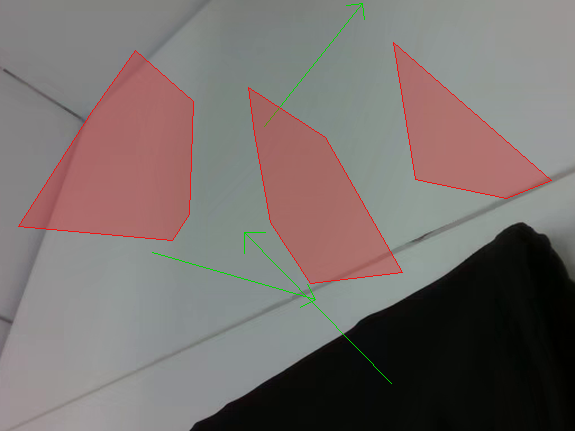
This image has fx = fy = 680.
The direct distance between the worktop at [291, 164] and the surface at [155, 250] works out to 21 centimetres.
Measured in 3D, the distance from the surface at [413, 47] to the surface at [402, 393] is 29 centimetres.
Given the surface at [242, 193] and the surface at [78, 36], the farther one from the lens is the surface at [78, 36].
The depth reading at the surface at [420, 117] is 50 centimetres.
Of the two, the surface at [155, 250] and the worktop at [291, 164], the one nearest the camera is the worktop at [291, 164].
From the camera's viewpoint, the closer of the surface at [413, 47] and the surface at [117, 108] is the surface at [413, 47].
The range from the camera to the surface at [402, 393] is 38 centimetres.
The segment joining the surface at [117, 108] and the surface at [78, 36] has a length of 12 centimetres.
